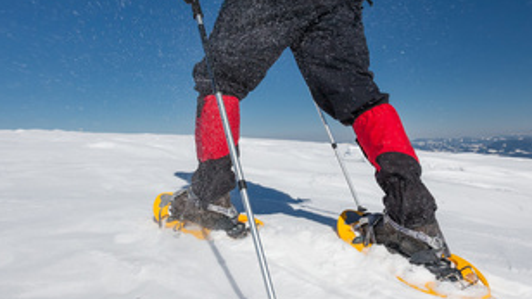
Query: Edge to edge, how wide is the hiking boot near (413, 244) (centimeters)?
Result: 11.4
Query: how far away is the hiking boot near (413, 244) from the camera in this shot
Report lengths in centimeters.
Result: 98.2
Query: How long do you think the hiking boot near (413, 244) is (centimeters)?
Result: 26.8
